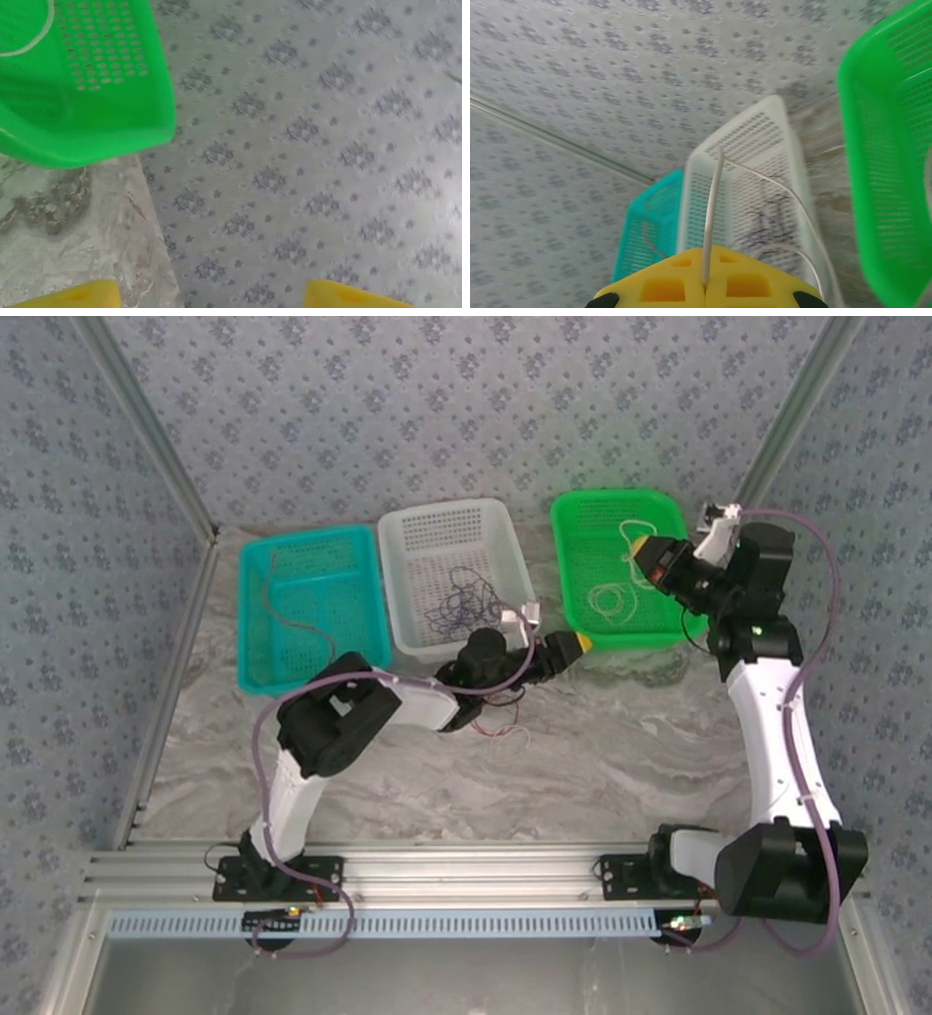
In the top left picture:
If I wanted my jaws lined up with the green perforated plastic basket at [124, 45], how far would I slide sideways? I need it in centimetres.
8.1 centimetres left.
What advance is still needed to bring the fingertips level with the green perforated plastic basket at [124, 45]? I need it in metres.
0.270 metres.
